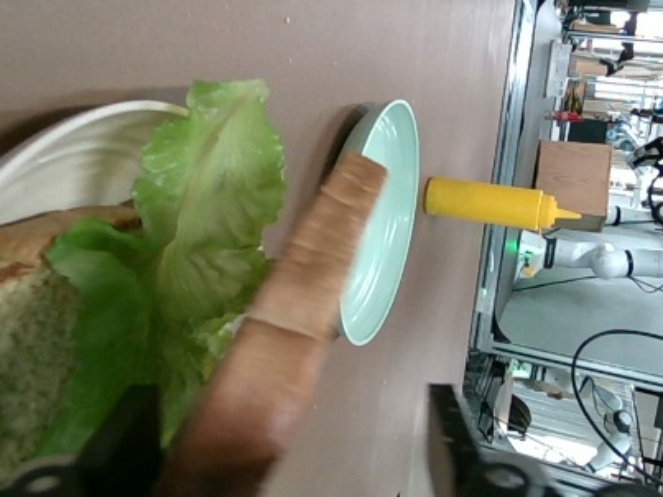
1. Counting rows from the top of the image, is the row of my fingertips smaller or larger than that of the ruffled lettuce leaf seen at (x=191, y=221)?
The row number is larger for the fingertips.
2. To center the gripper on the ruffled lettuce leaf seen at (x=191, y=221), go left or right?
Left, judging by the image.
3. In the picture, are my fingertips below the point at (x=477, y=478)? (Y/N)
N.
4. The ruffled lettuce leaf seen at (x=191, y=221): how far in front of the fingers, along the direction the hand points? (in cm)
Looks like 5.9 cm.
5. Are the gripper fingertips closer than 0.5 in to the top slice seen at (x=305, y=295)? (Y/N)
N
